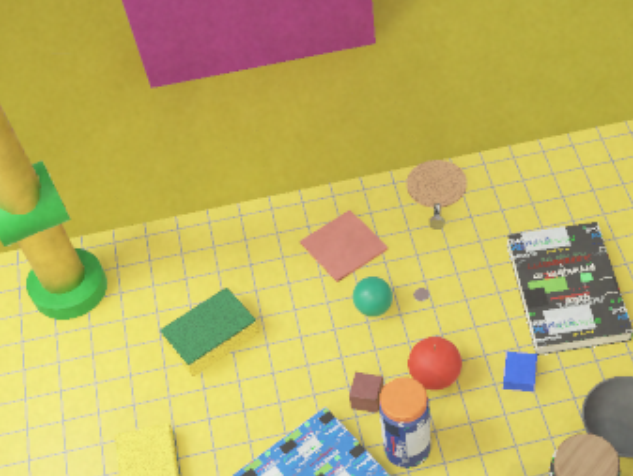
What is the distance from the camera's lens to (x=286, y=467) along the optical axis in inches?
50.09

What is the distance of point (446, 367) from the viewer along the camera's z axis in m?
1.302

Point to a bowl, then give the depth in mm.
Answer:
(628, 414), 1287 mm

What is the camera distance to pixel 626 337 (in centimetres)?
135.6

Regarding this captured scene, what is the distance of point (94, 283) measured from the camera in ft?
4.851

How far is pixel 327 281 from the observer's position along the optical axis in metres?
1.480

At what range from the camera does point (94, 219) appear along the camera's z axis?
103.01 inches

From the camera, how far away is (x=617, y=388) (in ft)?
4.267
